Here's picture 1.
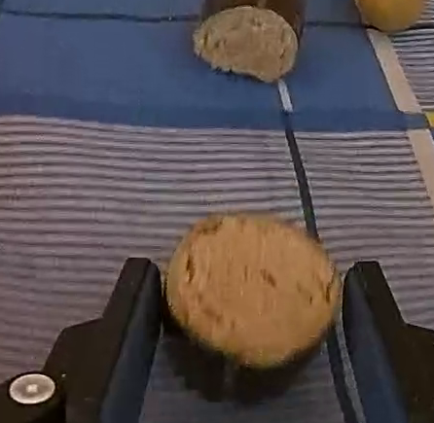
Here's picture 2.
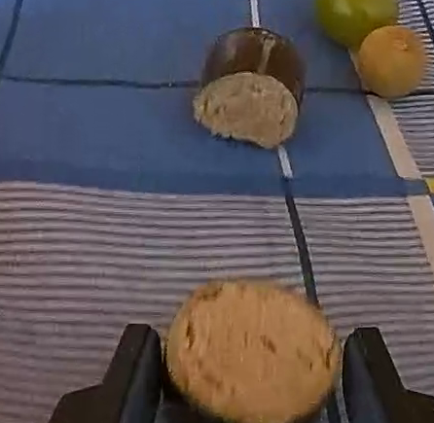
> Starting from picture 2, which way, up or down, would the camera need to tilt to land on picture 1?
down
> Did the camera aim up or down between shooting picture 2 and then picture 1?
down
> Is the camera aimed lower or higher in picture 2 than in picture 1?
higher
